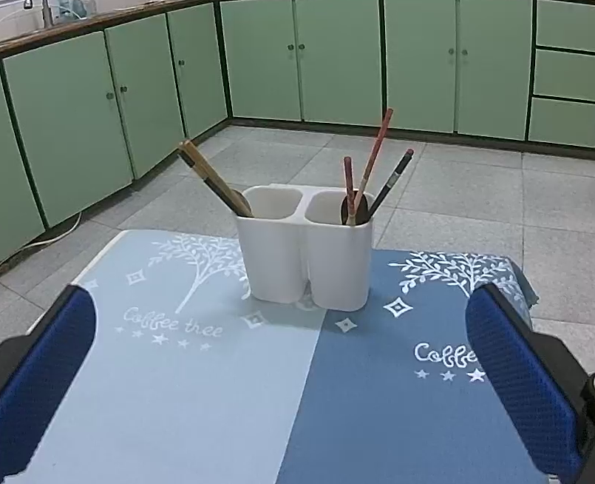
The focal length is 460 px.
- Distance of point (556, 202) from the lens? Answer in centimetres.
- roughly 159.6 cm
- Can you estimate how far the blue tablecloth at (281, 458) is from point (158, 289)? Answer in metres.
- roughly 0.293 m
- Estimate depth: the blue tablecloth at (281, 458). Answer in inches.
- roughly 14.4 in
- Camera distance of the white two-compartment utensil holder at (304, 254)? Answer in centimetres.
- roughly 49.3 cm
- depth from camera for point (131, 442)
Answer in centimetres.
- roughly 38.0 cm
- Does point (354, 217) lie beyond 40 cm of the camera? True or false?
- true
